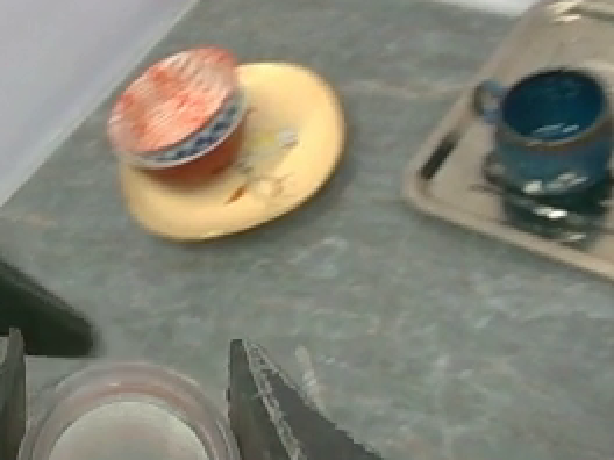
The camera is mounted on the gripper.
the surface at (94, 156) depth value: 85cm
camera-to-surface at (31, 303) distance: 27cm
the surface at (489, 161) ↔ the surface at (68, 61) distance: 46cm
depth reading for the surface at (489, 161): 73cm
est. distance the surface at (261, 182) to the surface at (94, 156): 19cm
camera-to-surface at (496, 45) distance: 82cm
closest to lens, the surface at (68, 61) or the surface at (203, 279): The surface at (203, 279)
